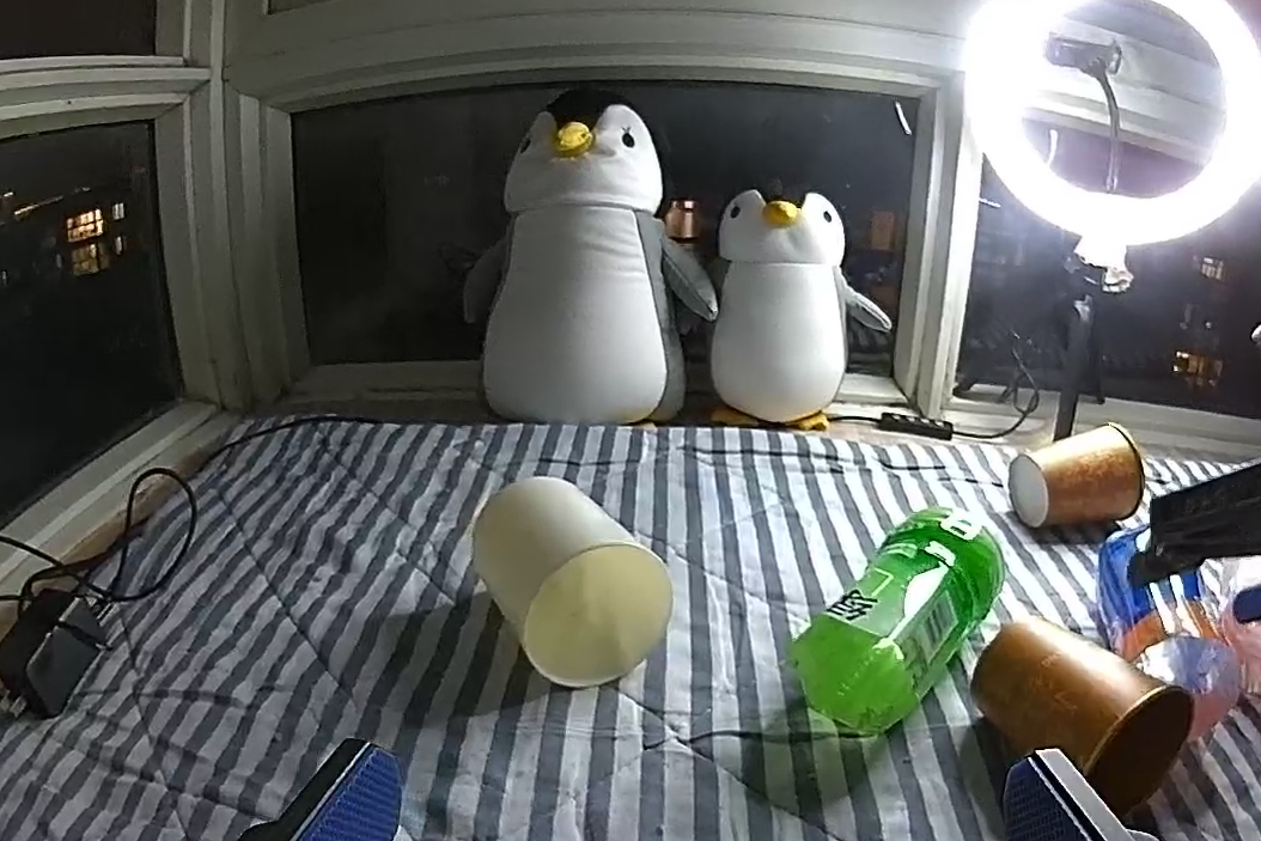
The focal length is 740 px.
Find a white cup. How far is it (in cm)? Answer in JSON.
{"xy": [583, 597], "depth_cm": 32.4}
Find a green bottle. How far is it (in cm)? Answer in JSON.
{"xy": [876, 651], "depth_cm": 30.0}
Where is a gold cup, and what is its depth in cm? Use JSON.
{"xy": [1042, 683], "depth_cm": 27.9}
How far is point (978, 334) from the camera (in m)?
0.72
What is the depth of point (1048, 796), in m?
0.10
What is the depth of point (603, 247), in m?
0.56
